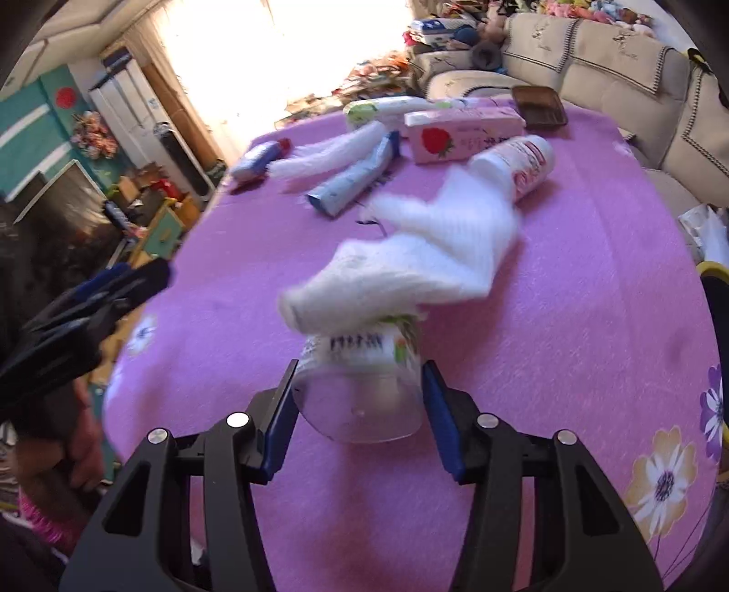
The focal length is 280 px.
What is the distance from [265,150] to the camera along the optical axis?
368 millimetres

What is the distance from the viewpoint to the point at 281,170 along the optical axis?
0.289 m

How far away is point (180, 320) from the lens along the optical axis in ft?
0.787

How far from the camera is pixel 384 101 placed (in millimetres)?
285

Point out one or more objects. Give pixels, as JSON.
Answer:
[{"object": "white foam net", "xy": [410, 269]}, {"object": "clear plastic jar", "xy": [360, 387]}]

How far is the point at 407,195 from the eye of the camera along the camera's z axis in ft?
0.791

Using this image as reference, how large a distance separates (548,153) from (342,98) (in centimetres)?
245.9

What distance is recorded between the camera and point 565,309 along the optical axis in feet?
0.456

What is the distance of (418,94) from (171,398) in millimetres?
2481

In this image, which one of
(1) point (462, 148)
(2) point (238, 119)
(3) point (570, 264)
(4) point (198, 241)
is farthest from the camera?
(2) point (238, 119)

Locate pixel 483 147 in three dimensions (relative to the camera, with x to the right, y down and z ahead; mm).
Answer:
(123, -153, 236)

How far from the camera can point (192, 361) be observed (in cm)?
20.3

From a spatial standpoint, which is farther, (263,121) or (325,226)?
(263,121)

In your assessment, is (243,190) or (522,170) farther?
(243,190)

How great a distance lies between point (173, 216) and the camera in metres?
1.829

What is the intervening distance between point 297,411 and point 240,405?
0.093 meters

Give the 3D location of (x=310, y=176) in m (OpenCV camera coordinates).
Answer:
(-0.063, -0.150, 0.318)

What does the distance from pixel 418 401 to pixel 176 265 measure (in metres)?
0.347
